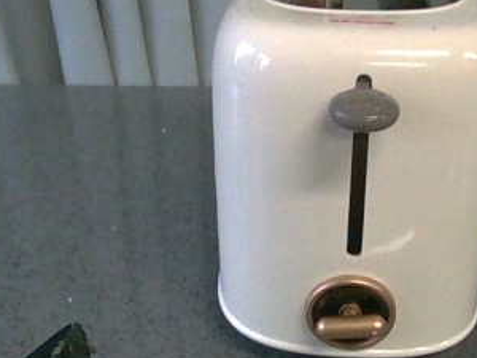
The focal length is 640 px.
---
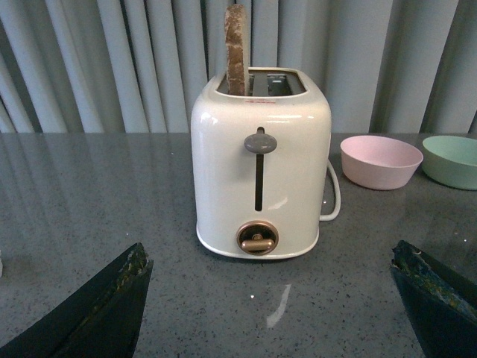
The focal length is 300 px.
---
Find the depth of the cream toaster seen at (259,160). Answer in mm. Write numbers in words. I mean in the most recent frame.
Two hundred thirty-eight millimetres
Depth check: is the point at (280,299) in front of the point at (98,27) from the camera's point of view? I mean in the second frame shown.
Yes
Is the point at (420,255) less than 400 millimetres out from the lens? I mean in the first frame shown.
Yes
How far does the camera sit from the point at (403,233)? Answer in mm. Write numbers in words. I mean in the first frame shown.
Two hundred fifty-five millimetres
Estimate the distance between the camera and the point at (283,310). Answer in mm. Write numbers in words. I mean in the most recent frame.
Two hundred fifty-six millimetres
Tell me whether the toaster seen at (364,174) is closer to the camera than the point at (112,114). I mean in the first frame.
Yes
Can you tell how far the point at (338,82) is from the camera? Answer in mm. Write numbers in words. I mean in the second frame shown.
Five hundred ninety-five millimetres
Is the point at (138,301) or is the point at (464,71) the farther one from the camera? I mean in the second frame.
The point at (464,71)
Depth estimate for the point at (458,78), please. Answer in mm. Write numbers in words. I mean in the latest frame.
Five hundred seventy-seven millimetres
